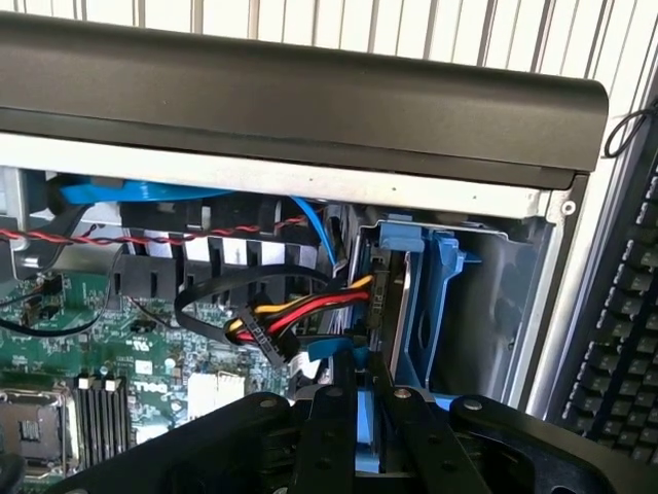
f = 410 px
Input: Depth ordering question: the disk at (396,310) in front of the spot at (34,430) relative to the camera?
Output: yes
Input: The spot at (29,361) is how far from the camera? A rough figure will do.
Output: around 33 centimetres
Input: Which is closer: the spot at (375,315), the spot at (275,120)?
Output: the spot at (275,120)
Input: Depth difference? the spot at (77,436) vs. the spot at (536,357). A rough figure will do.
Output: around 19 centimetres
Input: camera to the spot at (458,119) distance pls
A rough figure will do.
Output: around 13 centimetres
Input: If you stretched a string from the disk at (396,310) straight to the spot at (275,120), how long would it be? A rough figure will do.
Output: around 9 centimetres
